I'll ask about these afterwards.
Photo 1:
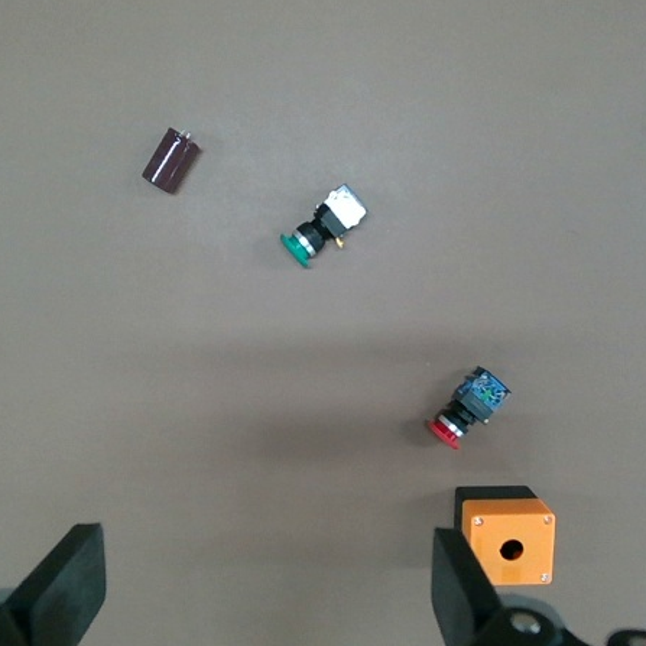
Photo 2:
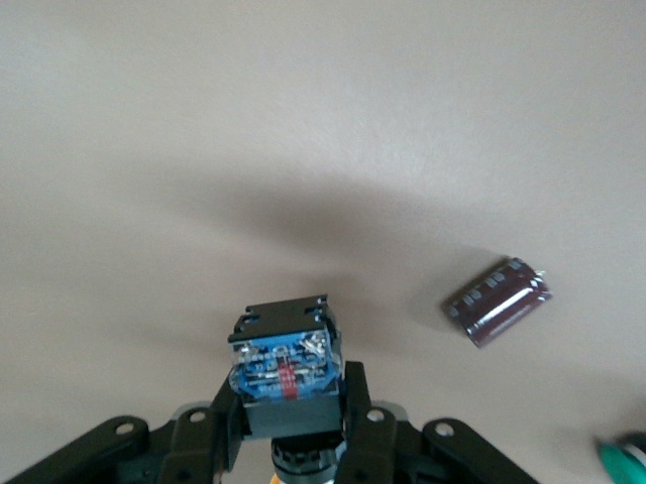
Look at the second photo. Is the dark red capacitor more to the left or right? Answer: Right
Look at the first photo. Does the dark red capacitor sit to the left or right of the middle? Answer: Left
